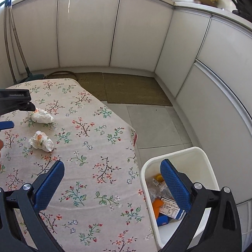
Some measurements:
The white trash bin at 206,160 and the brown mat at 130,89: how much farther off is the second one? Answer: about 57.1 cm
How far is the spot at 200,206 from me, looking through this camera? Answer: about 4.6 cm
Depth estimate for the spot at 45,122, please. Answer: about 22.6 cm
